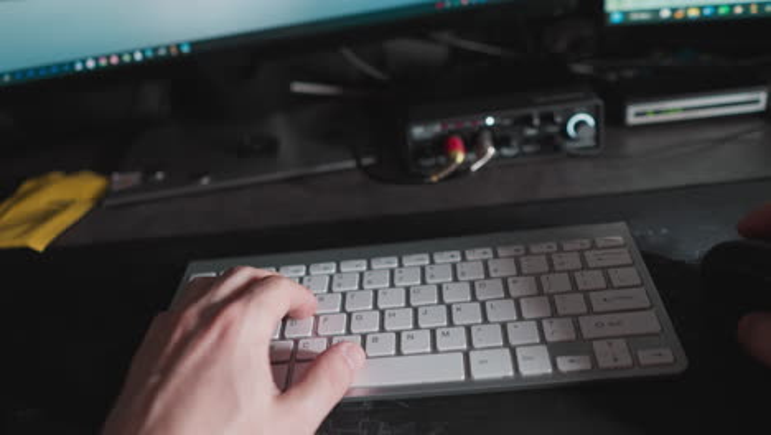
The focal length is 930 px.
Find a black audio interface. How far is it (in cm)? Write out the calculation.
Position in the image: (506, 127)
Opposite edges: (407, 137), (603, 117)
Span in pixels = sqrt((603 - 407)^2 + (137 - 117)^2) = 197 px
Actual span: about 15.0 cm
Depth = focal length * actual span / span in pixels = 930 * 15.0 / 197 = 70.8 cm
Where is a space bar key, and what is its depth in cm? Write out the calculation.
Position in the image: (411, 371)
Opposite edges: (356, 376), (463, 366)
Span in pixels = sqrt((463 - 356)^2 + (376 - 366)^2) = 107 px
Actual span: about 6.3 cm
Depth = focal length * actual span / span in pixels = 930 * 6.3 / 107 = 54.8 cm
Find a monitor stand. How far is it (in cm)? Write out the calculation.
Position in the image: (246, 142)
Opposite edges: (114, 175), (381, 116)
Span in pixels = sqrt((381 - 114)^2 + (175 - 116)^2) = 273 px
Actual span: about 23.5 cm
Depth = focal length * actual span / span in pixels = 930 * 23.5 / 273 = 80.1 cm
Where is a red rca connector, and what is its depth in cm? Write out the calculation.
Position in the image: (453, 157)
Opposite edges: (437, 182), (462, 137)
Span in pixels = sqrt((462 - 437)^2 + (182 - 137)^2) = 51 px
Actual span: about 3.9 cm
Depth = focal length * actual span / span in pixels = 930 * 3.9 / 51 = 71.1 cm
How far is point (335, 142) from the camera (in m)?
0.786
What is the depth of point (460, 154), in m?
0.709
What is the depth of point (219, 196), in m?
0.750
